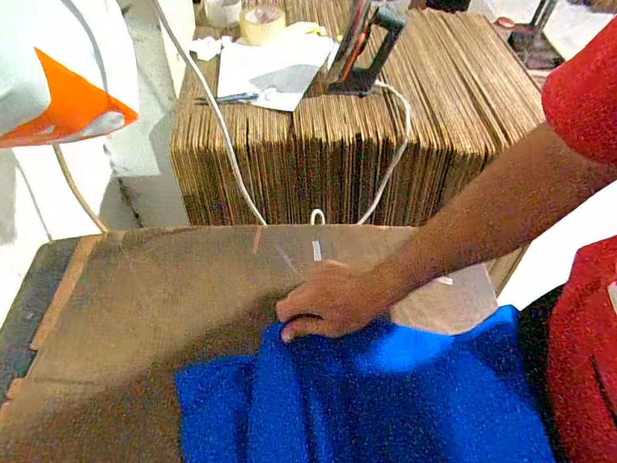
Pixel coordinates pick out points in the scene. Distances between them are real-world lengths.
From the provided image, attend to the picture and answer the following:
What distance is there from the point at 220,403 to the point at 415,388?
0.798 feet

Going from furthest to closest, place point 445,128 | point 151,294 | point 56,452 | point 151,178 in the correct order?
point 151,178 > point 445,128 > point 151,294 > point 56,452

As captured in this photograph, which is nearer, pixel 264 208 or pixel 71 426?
pixel 71 426

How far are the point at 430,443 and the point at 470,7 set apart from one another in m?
2.21

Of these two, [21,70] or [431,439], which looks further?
[431,439]

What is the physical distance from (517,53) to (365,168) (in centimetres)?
173.9

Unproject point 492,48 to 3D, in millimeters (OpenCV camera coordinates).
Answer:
(530, -529, 1088)

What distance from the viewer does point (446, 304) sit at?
0.54m

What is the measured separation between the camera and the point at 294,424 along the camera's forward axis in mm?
474

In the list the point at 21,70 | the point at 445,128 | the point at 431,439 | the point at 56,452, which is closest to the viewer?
the point at 21,70

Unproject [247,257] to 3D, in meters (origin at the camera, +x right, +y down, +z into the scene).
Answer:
(-0.091, 0.038, 0.569)

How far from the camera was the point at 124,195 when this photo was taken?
89.5cm

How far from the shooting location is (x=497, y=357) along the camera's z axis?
0.49 metres

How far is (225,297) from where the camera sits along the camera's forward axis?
20.62 inches

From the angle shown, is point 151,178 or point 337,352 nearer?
point 337,352

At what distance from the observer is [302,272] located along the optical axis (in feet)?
1.83

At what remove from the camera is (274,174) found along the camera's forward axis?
74.0 cm

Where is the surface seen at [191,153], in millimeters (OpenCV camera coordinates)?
(-206, -139, 673)

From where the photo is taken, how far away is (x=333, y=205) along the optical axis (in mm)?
798

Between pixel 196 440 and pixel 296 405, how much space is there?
12.1 cm

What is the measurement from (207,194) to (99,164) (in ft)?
0.91

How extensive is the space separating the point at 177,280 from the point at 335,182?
1.196 ft

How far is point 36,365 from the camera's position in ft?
1.51
